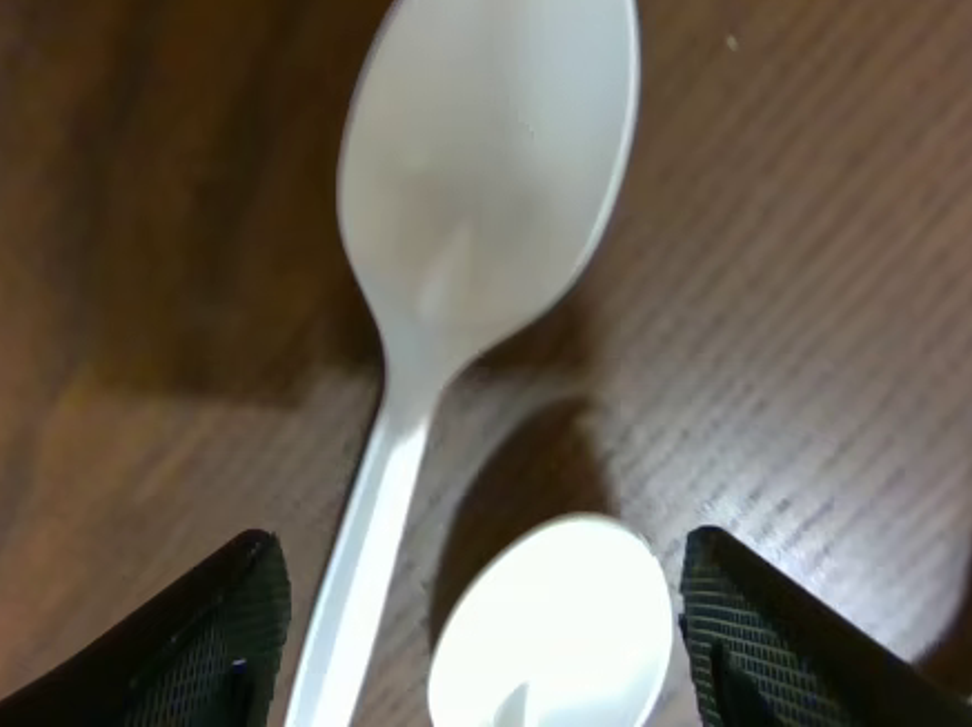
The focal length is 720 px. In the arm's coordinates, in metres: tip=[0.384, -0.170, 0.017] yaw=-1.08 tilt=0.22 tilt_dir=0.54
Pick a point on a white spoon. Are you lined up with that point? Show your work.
White spoon: at (554, 641)
Going straight down, the gripper lands at: (473, 494)
Error right in the image ≈ 0.015 m
Error up in the image ≈ -0.025 m
Image right, in the arm's axes = (cos(yaw), sin(yaw)) = (cos(-1.08), sin(-1.08)) = (0.471, -0.882)
Image up, in the arm's axes = (-sin(yaw), cos(yaw)) = (0.882, 0.471)
Move = error right * image right + error up * image up = 0.015 * (0.471, -0.882) + (-0.025) * (0.882, 0.471) = (-0.015, -0.025) m
Target = tip + move = (0.384, -0.170) + (-0.015, -0.025) = (0.369, -0.195) m
Distance to move = sqrt((-0.015)^2 + (-0.025)^2) = 0.029 m
Lined up (within 0.02 m)? 0.029 >= 0.02, so no
